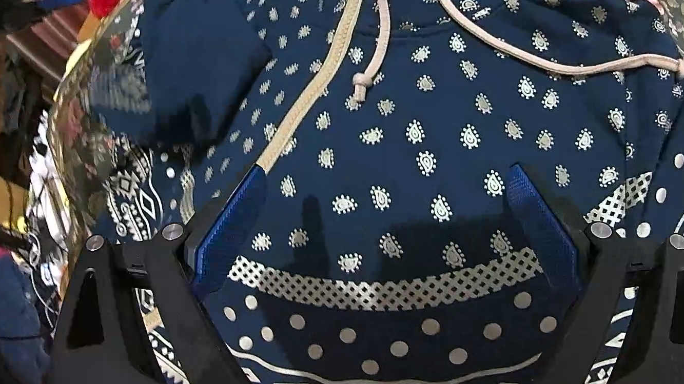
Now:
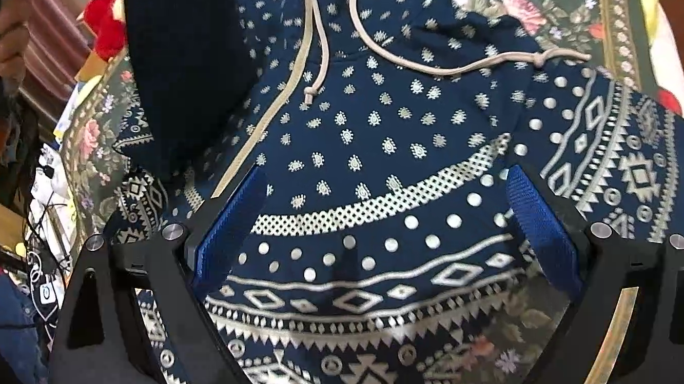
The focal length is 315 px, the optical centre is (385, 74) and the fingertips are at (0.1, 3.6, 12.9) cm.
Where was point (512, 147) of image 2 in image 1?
[653, 192]
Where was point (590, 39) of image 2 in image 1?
out of view
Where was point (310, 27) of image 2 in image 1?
out of view
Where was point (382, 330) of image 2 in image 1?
out of view
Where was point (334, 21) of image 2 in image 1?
out of view
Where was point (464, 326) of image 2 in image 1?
out of view
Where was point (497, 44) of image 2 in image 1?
[627, 37]
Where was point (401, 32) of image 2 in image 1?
[504, 2]
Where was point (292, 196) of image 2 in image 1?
[340, 254]
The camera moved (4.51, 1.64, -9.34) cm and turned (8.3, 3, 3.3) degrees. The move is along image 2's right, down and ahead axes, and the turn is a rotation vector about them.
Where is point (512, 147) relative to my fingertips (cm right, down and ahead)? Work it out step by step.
Match in image 1: (653, 192)
Lens distortion: too large to triangulate
Depth: about 19.7 cm
Right of the camera: about 8.6 cm
Down from the camera: about 5.0 cm
From the fingertips = (right, down, depth) - fingertips = (8.6, 5.0, 19.7) - (0.1, 3.6, 12.9) = (8.5, 1.4, 6.8) cm
Is that point where the fingertips would close? no
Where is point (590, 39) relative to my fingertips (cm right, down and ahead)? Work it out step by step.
Match in image 1: out of view, so can't triangulate
Depth: about 26.8 cm
Right of the camera: about 20.8 cm
Down from the camera: about -3.5 cm
From the fingertips = (right, down, depth) - fingertips = (20.8, -3.5, 26.8) - (0.1, 3.6, 12.9) = (20.7, -7.1, 13.9) cm
Is that point where the fingertips would close? no
